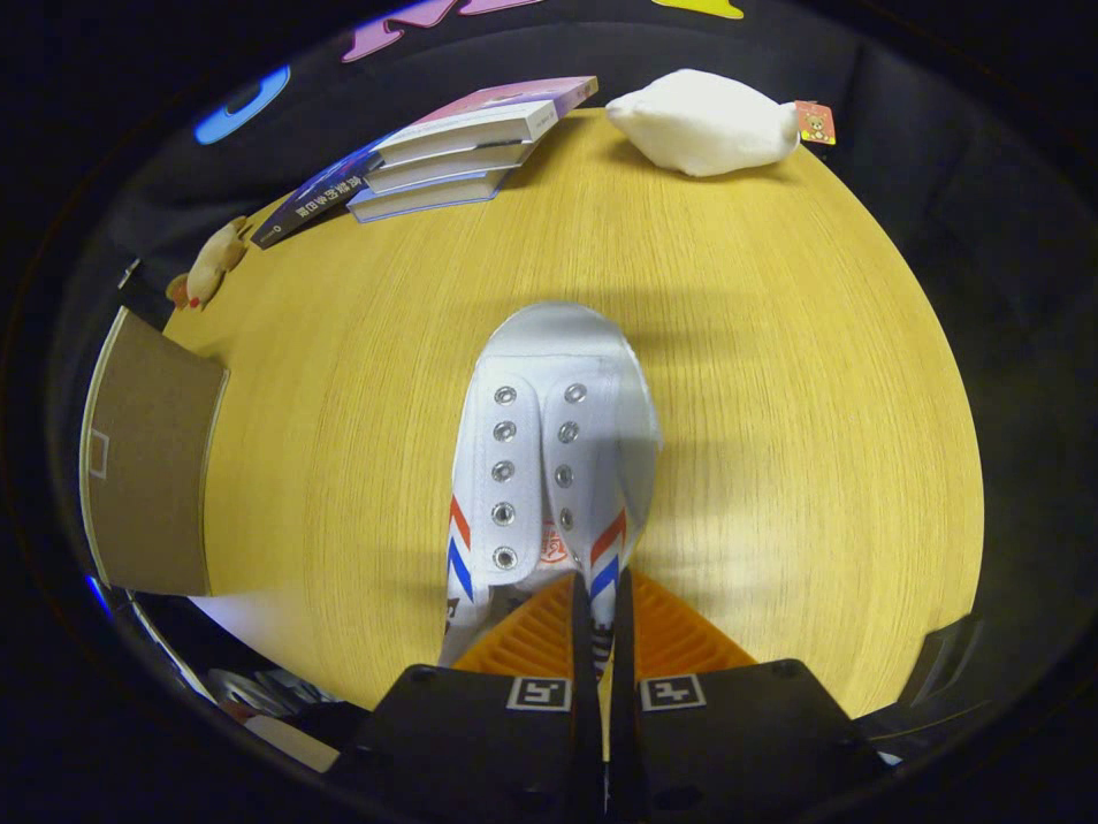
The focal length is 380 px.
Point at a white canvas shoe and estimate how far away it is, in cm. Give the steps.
Position in the image: (550, 426)
Opposite edges: (452, 479), (653, 494)
Span in the image = √((653 - 452)² + (494 - 479)²) = 202 px
True span ≈ 8.3 cm
Depth = focal length × true span / span in the image = 380 × 8.3 / 202 = 15.6 cm
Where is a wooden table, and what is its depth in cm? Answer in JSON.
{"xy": [780, 380], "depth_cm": 20.1}
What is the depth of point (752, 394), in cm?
19.9
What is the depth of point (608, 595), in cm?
12.5
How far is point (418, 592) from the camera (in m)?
0.176
